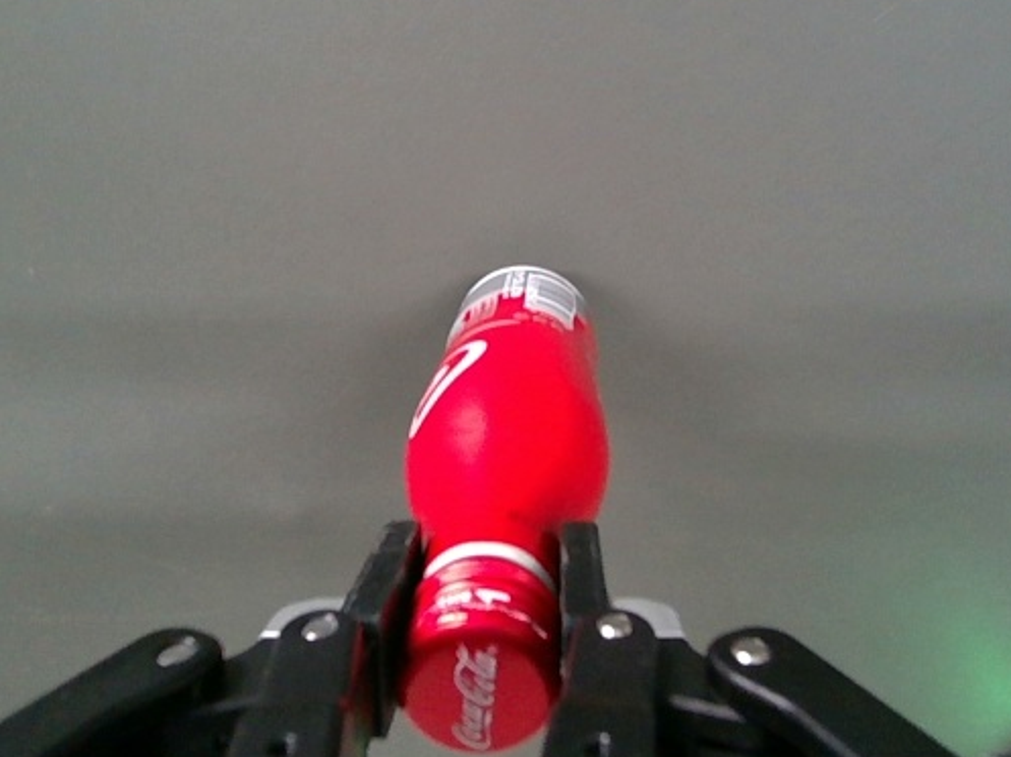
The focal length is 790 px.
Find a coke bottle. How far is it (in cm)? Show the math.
Position in the image: (507, 452)
Opposite edges: (412, 507), (597, 512)
Apparent size = √((597 − 412)² + (512 − 507)²) = 185 px
Real size ≈ 4.2 cm
Distance from the camera = focal length × real size / apparent size = 790 × 4.2 / 185 = 17.9 cm
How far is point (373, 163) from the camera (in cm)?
31.1
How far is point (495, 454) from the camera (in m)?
0.17
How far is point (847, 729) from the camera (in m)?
0.09
